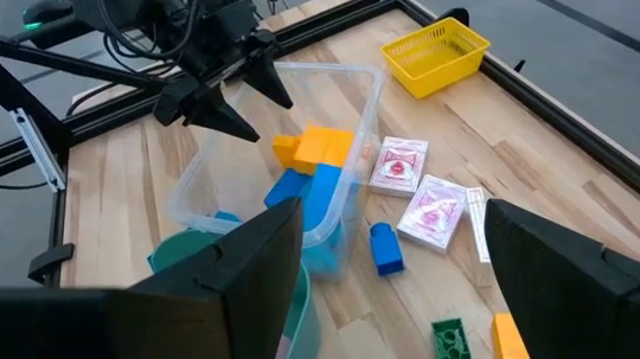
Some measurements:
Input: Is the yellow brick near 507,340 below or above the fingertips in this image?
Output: below
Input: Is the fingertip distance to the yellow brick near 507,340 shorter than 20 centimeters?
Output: no
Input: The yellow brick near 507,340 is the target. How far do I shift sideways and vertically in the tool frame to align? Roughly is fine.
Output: 13 centimeters right and 25 centimeters down
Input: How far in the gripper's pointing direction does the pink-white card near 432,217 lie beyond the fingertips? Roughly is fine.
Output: 33 centimeters
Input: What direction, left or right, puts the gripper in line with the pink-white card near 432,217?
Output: right
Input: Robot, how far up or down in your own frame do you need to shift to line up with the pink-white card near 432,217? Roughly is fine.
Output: 20 centimeters down
